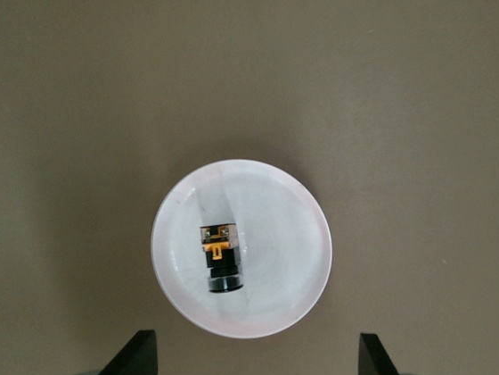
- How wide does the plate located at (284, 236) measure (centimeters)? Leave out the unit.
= 18.8
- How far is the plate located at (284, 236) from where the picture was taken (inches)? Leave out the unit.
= 14.2
